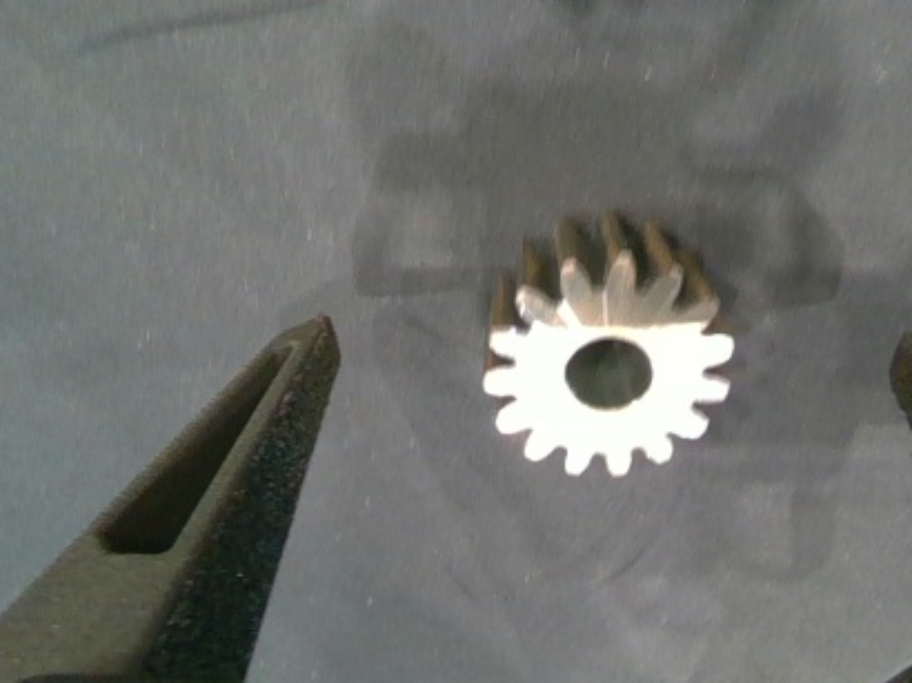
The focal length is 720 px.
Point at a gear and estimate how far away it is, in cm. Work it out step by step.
Pixel: (603, 357)
Edges: (489, 331), (725, 361)
Apparent span = sqrt((725 - 489)^2 + (361 - 331)^2) = 238 px
Real span ≈ 4.1 cm
Depth = focal length * real span / apparent span = 720 * 4.1 / 238 = 12.4 cm
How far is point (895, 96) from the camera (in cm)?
12.6
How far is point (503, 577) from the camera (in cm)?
18.0
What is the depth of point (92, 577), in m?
0.07
